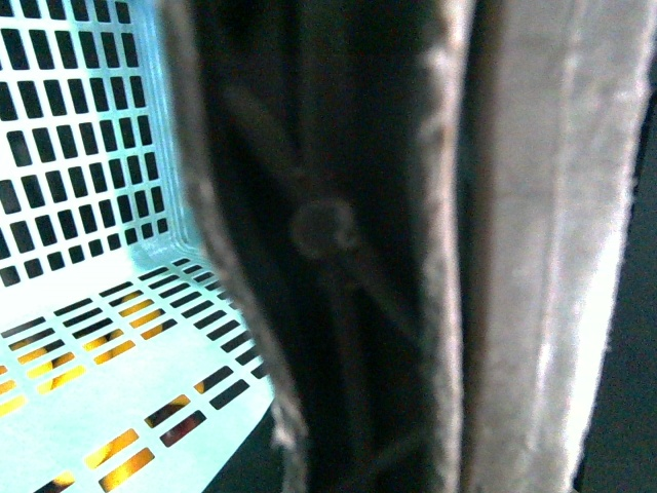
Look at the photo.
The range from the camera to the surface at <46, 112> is 24 cm.
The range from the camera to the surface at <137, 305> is 28 cm.
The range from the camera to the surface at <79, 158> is 26 cm.
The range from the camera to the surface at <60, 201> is 26 cm.
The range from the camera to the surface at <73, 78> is 24 cm.
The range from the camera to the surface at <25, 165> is 24 cm.
